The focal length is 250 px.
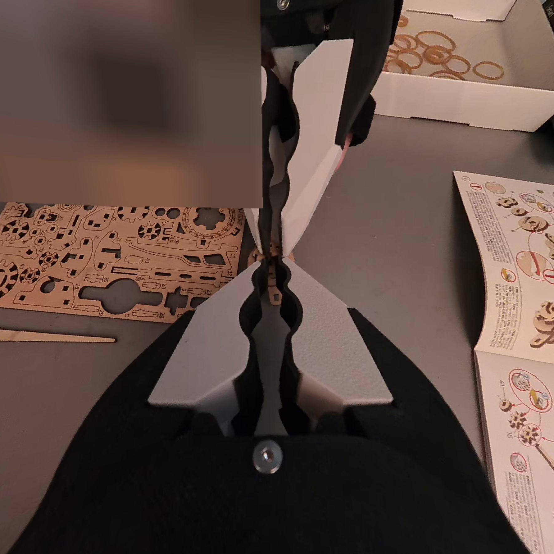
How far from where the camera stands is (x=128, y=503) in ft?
0.14

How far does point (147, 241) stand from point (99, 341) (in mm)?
72

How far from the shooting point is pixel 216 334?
0.08 m

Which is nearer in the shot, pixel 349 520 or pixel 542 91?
pixel 349 520

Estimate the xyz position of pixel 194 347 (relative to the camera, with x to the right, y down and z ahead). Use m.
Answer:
(-0.026, 0.023, 0.078)

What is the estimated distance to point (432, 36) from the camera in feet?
0.95

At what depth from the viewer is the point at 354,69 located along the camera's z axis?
0.11 m

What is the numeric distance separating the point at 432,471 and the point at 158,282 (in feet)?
0.54

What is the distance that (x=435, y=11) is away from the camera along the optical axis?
0.30 metres

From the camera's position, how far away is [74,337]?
0.15 m

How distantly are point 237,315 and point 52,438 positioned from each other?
5.37 inches

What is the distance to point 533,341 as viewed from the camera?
0.15 meters

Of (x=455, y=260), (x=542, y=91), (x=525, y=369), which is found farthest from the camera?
(x=542, y=91)

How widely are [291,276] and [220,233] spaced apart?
3.47 inches

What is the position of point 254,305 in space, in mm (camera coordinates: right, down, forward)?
(-10, 13, 108)

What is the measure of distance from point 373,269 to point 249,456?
154 mm

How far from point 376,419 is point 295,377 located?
22 mm

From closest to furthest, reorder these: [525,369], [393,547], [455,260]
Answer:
[393,547], [525,369], [455,260]

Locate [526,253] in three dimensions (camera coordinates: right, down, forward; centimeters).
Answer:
(16.4, -1.5, 17.0)

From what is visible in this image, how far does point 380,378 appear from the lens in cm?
7.0

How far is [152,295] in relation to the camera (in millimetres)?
164

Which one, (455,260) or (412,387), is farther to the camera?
(455,260)

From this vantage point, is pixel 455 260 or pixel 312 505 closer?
pixel 312 505
